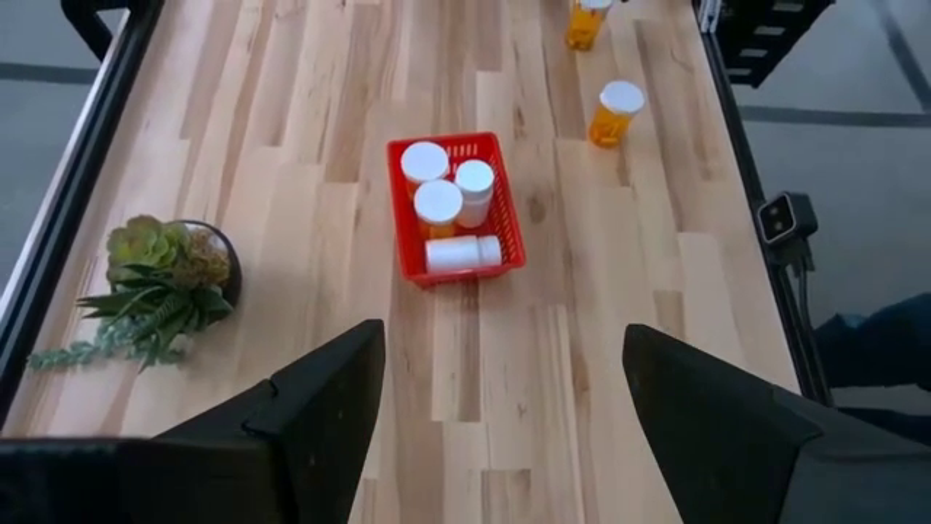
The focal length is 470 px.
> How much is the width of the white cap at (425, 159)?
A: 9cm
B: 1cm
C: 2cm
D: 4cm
D
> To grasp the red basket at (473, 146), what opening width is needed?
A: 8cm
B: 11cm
B
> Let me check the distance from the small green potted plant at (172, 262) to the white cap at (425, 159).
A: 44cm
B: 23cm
B
